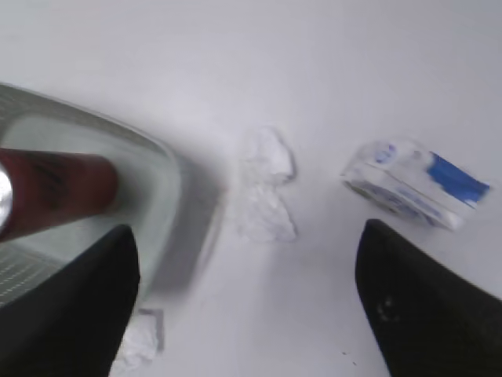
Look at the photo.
measured fingertip distance to the carton at pixel [416, 184] = 6.1 inches.
the tissue at pixel [265, 188] left or right of hand = Right.
the tissue at pixel [265, 188] forward distance from tips along the gripper's pointing direction = 7.5 inches.
the can at pixel [55, 193] distance from fingertips = 6.8 inches.
